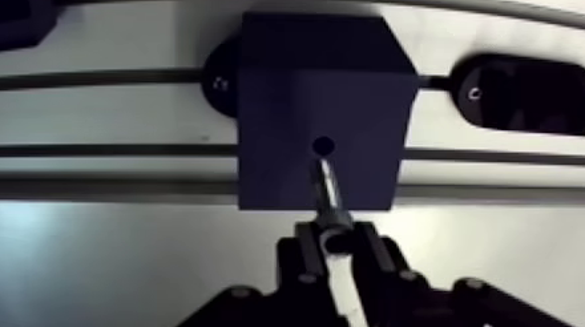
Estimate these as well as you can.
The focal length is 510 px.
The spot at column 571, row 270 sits 37.6 cm from the camera.
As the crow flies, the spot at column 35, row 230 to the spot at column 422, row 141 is 26.6 cm.
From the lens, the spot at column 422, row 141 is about 30.7 cm away.
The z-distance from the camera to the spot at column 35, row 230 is 32.2 cm.
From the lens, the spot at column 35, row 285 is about 35.6 cm away.
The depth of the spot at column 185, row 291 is 36.6 cm.
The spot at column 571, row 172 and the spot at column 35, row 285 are 41.3 cm apart.
